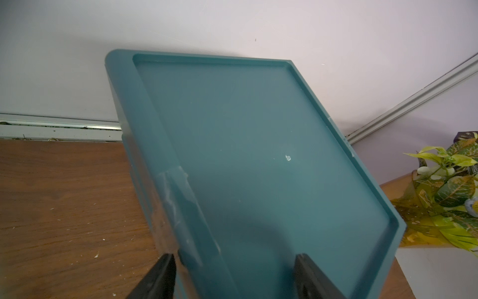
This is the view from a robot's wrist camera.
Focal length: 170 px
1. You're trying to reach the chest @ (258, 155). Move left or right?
right
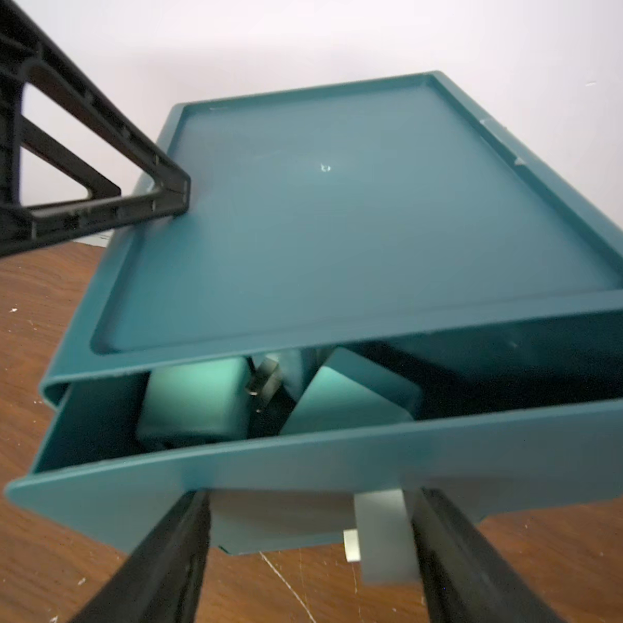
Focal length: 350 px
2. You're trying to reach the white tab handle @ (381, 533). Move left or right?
right
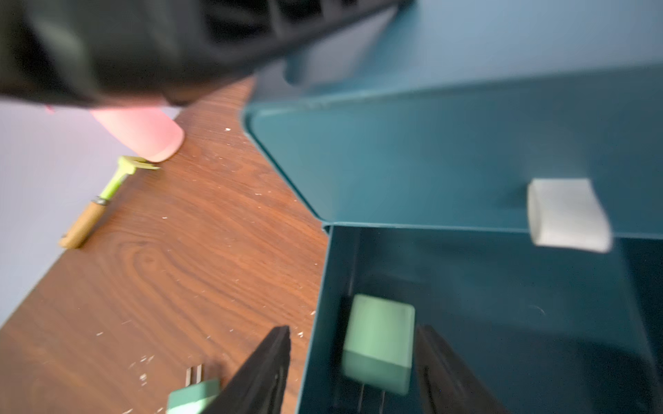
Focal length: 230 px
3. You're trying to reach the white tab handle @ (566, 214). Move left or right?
right
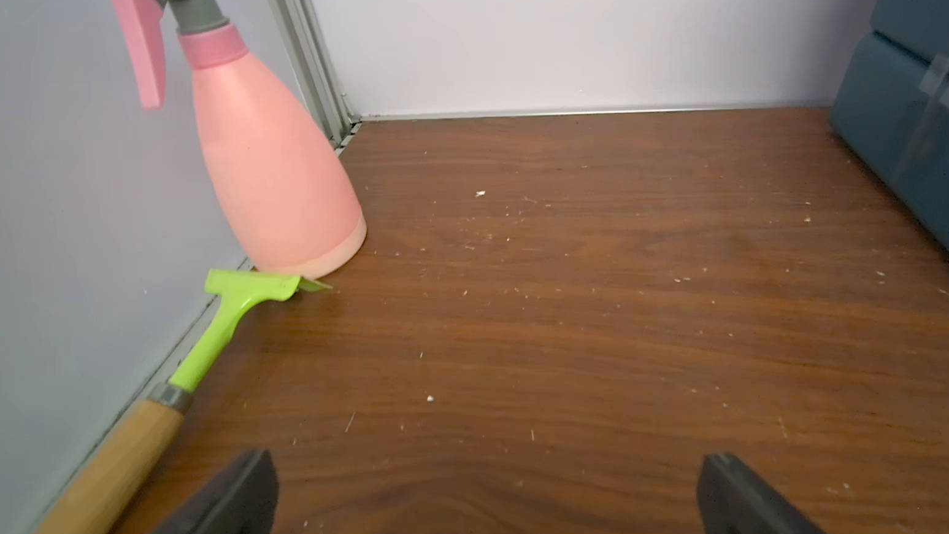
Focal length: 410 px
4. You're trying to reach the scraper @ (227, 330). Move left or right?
left
